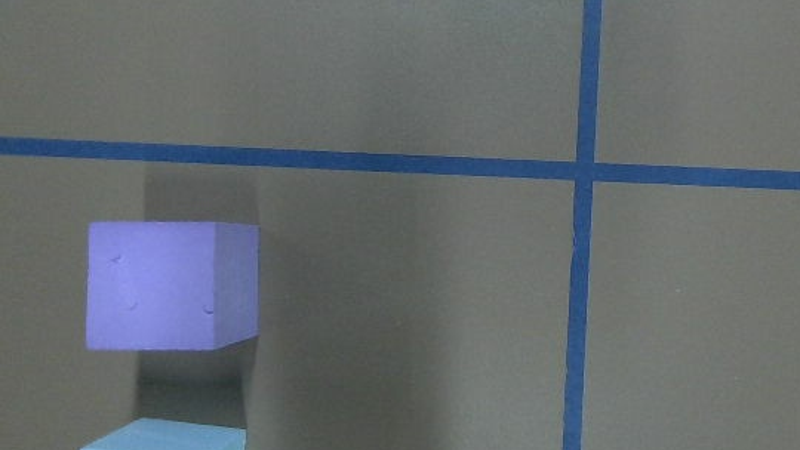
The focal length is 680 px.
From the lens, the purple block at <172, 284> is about 0.326 m away.
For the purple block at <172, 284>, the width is 0.082 m.
